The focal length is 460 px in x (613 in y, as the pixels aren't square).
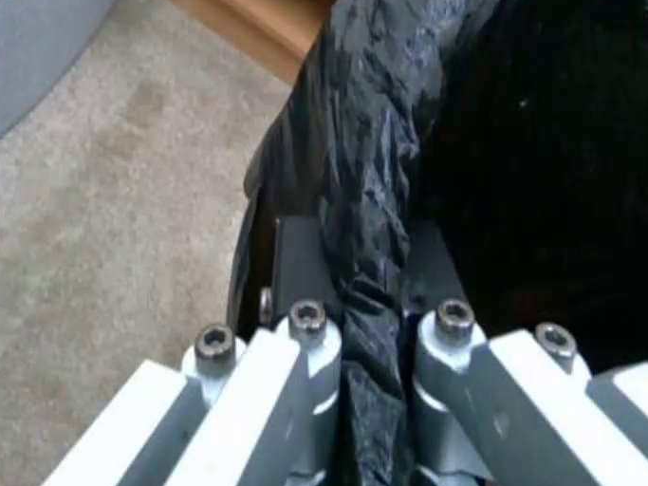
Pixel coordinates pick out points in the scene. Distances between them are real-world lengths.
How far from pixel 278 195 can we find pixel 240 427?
7.1cm

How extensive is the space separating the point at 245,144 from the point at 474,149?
56.2cm

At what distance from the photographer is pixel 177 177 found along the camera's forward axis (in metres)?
0.614

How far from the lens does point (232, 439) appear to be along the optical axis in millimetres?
66

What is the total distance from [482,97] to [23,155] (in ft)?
1.704

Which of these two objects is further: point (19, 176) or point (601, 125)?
point (19, 176)

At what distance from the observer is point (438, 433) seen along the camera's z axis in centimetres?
9.4

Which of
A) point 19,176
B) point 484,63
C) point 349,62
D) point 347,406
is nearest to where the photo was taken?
point 347,406

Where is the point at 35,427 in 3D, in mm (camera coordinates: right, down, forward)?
(-243, 116, 388)

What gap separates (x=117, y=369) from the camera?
44.7 centimetres

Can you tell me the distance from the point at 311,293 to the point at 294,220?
2.0cm

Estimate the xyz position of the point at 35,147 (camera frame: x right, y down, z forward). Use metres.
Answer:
(-0.334, -0.083, 0.522)

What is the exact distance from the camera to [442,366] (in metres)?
0.090

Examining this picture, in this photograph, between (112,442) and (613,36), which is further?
(613,36)

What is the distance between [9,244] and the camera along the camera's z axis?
1.481 ft

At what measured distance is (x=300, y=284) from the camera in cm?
9.7

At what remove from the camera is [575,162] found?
0.666 ft
